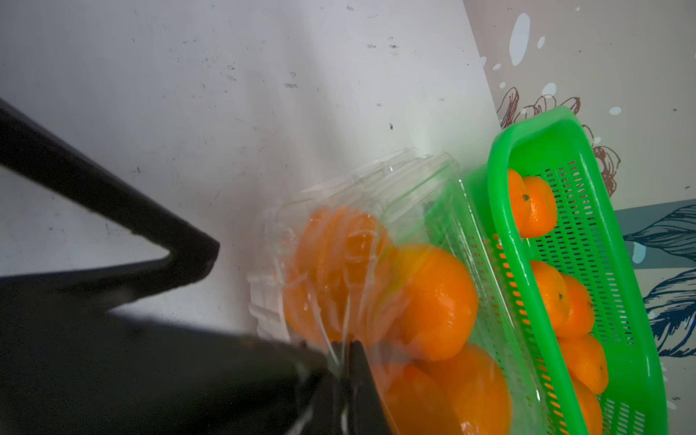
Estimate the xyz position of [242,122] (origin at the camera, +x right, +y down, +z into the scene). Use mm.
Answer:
(-73, -60, 172)

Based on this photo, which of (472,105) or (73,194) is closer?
(73,194)

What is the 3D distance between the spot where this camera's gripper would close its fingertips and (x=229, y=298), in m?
0.091

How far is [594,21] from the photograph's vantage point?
0.327 m

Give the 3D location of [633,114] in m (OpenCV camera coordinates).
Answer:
(0.381, -0.124, 0.322)

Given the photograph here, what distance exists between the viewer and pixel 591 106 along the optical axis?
0.349m

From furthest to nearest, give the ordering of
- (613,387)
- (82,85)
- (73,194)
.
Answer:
1. (613,387)
2. (82,85)
3. (73,194)

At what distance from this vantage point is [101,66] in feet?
0.440

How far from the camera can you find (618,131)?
33.5cm

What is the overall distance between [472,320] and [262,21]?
25.8 cm

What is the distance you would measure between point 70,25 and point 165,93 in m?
0.049

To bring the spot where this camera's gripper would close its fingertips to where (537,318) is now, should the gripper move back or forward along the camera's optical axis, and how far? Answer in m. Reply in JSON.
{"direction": "forward", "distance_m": 0.067}

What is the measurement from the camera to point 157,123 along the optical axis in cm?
14.4

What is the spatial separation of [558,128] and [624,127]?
136mm

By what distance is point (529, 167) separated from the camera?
340 millimetres

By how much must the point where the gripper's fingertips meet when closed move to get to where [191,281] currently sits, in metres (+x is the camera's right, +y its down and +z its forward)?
(-0.057, -0.028, -0.007)

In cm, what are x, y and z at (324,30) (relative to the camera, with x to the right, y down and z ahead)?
(-2.1, -16.0, 22.8)

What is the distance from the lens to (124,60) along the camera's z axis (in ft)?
0.460

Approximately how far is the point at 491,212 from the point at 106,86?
24.8cm

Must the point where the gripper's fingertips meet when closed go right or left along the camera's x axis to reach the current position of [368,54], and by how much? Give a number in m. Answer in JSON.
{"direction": "right", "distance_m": 0.023}

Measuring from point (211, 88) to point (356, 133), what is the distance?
0.394ft

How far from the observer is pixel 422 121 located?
288mm

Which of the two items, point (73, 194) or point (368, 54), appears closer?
point (73, 194)

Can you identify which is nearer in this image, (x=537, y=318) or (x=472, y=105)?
(x=537, y=318)

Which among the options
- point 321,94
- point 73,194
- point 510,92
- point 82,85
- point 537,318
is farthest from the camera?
point 510,92

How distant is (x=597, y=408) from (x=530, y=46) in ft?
1.509

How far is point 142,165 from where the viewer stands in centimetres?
13.7
